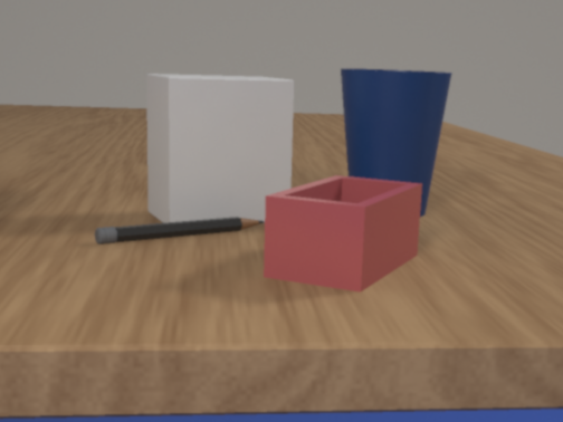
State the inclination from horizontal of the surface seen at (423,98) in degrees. 83 deg
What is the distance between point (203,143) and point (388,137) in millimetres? 128 millimetres
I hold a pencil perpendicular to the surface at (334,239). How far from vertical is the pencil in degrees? 90 deg
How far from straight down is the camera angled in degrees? 80 deg
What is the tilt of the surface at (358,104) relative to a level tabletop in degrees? 83 deg
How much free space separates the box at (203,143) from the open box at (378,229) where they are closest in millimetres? 70 millimetres
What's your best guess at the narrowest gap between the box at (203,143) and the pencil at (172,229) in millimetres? 15 millimetres
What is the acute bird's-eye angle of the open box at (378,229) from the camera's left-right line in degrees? 64 deg
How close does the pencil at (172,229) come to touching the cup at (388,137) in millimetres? 88 millimetres
